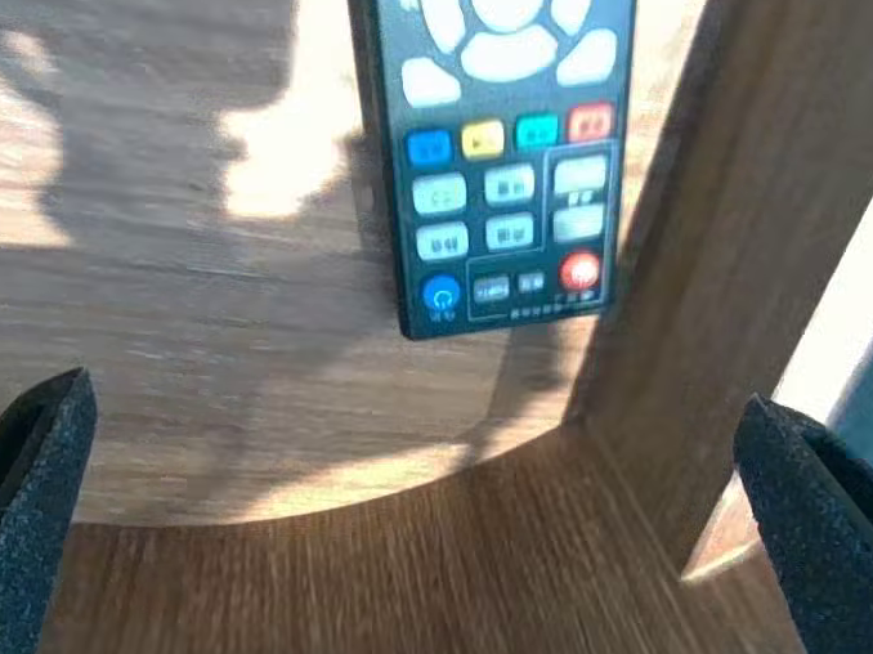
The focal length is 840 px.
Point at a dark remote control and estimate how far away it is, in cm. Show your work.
Location: (506, 157)
Opposite edges: (379, 152), (623, 152)
Apparent size = 623 - 379 = 244 px
True size ~ 5.2 cm
Distance from the camera = focal length * true size / apparent size = 840 * 5.2 / 244 = 17.9 cm
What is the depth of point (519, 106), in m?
0.167
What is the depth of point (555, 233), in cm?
18.6
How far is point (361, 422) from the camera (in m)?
0.220
